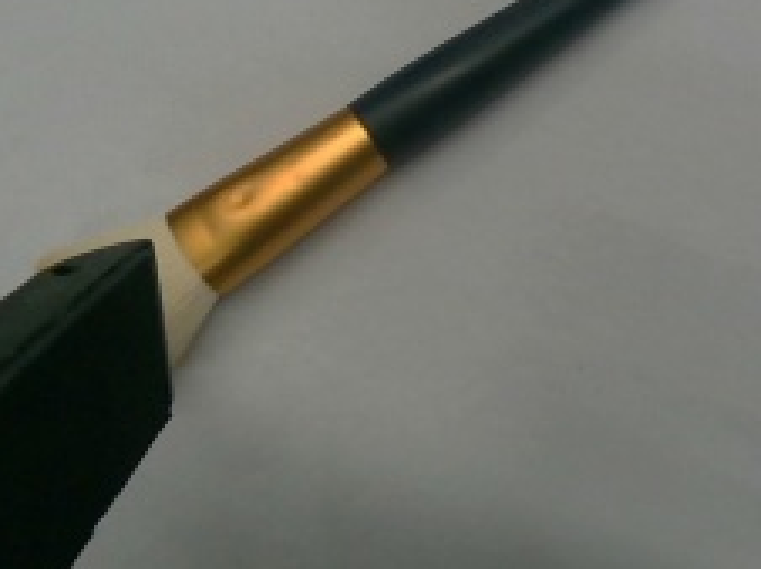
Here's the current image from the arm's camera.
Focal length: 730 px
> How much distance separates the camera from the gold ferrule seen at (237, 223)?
It's roughly 0.154 metres from the lens.
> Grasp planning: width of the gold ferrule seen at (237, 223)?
0.019 metres or so.
